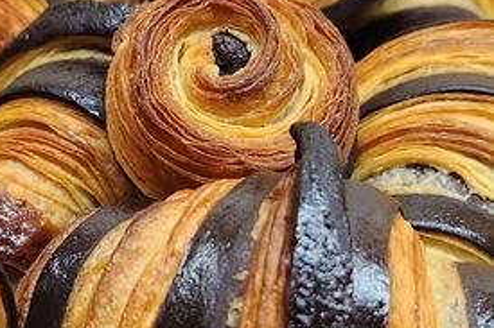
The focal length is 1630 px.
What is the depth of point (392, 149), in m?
0.505
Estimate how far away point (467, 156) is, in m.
0.493
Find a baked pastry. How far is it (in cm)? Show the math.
Position in the image: (40, 131)
Endpoints: (4, 260), (79, 2)
Size in pixels = √((79 − 4)² + (260 − 2)²) = 269 px
Real size ≈ 8.5 cm
Depth = focal length × real size / size in pixels = 1630 × 8.5 / 269 = 51.5 cm
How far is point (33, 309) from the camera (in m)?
0.467
